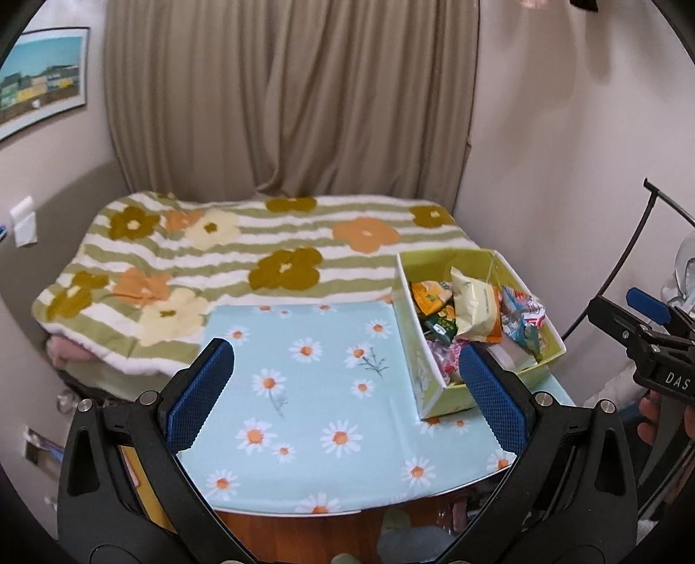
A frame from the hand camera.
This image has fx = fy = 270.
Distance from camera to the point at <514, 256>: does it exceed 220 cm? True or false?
false
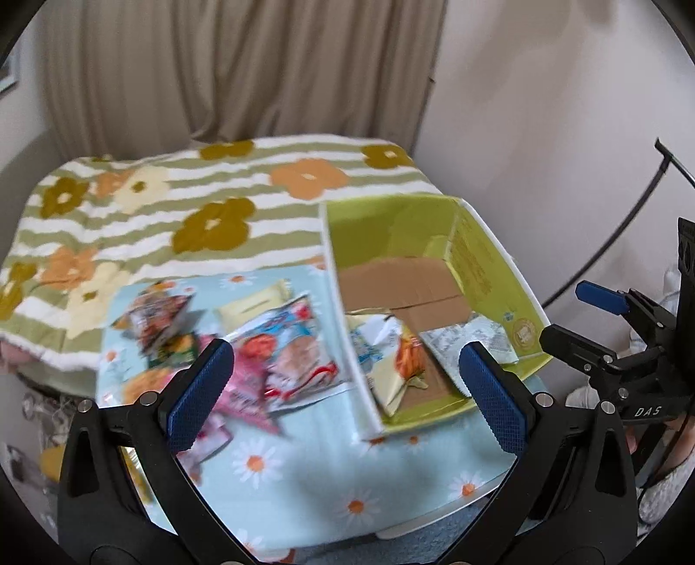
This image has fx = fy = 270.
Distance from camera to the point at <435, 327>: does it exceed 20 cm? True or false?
true
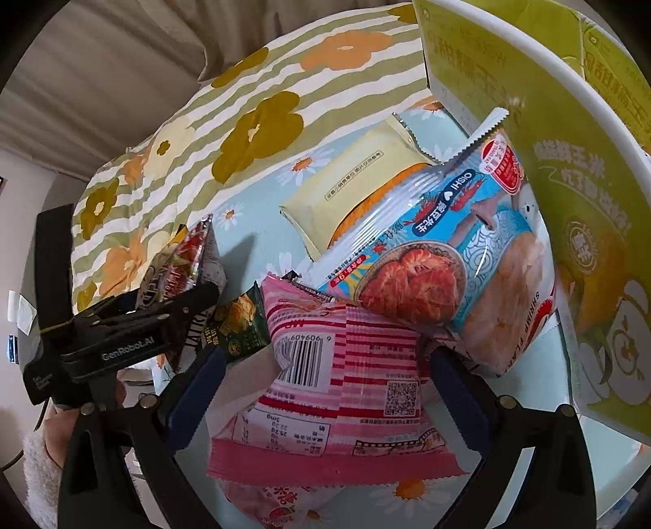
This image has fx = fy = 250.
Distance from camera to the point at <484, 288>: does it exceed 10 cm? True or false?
false
